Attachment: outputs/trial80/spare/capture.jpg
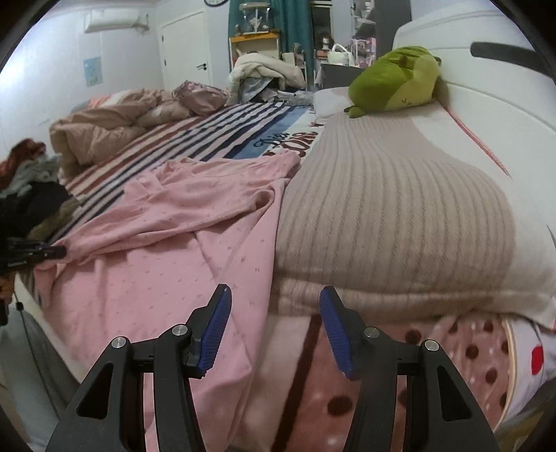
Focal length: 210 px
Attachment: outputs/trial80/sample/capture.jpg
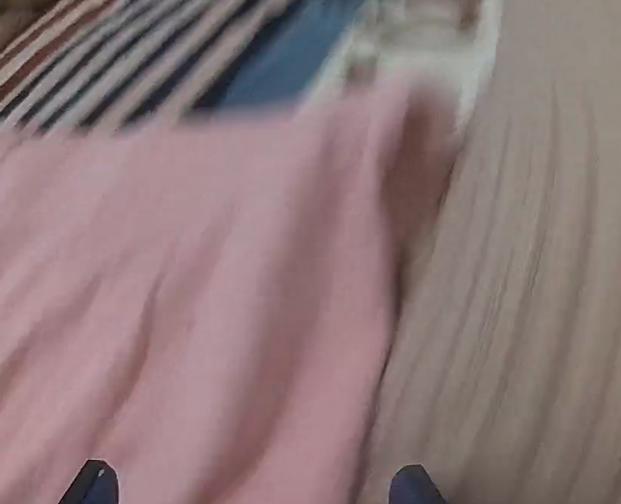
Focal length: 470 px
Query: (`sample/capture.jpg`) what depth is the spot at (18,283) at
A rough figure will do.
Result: 0.23 m
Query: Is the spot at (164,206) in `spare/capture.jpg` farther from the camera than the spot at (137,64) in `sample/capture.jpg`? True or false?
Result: false
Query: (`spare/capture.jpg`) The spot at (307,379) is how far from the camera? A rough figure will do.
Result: 0.14 m
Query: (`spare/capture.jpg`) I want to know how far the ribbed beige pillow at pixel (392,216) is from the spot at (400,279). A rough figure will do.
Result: 0.05 m
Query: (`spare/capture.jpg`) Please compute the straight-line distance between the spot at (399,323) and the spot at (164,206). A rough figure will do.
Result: 0.36 m
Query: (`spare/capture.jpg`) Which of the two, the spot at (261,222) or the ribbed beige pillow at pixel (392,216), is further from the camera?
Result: the spot at (261,222)
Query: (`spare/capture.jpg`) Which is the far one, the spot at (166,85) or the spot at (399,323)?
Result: the spot at (166,85)
